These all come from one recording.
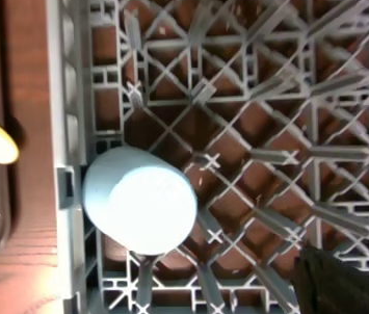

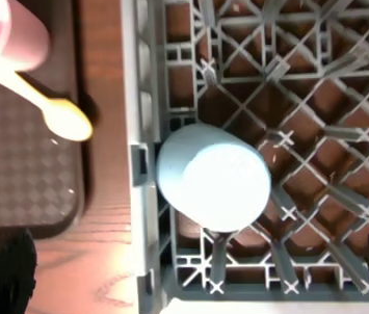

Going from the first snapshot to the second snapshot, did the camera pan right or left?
left

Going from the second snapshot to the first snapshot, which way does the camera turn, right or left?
right

